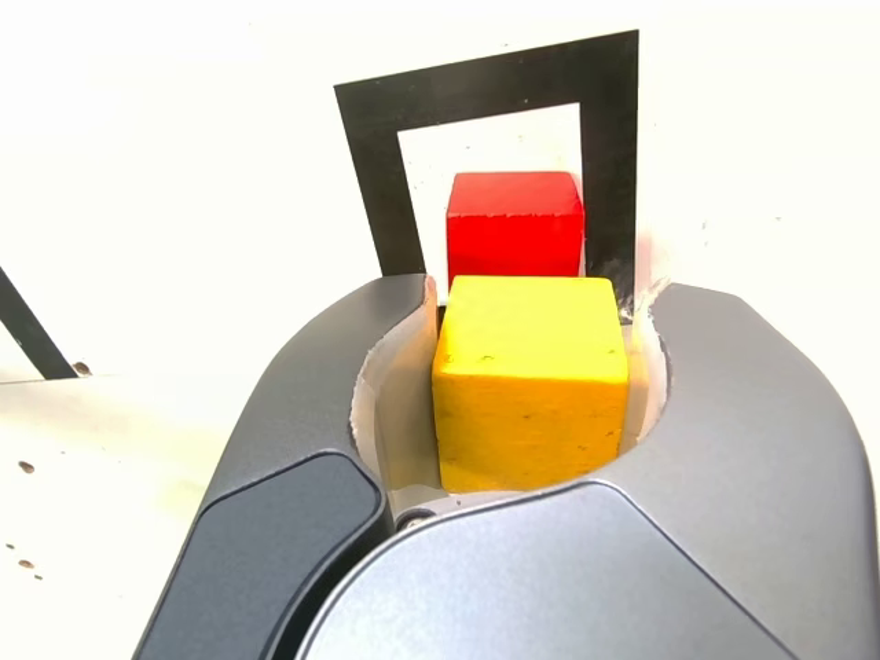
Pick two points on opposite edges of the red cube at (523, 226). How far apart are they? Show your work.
Actual span ~ 4.0 cm
Opposite edges: (447, 229), (583, 225)
Apparent span = sqrt((583 - 447)**2 + (229 - 225)**2) = 136 px
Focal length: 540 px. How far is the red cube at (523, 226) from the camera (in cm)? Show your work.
Distance = focal length * actual span / apparent span = 540 * 4.0 / 136 = 15.9 cm
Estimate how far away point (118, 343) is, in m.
0.253
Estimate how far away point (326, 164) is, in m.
0.194
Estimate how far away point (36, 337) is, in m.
0.257
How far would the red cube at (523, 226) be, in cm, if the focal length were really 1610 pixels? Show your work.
Distance = focal length * actual span / apparent span = 1610 * 4.0 / 136 = 47.4 cm
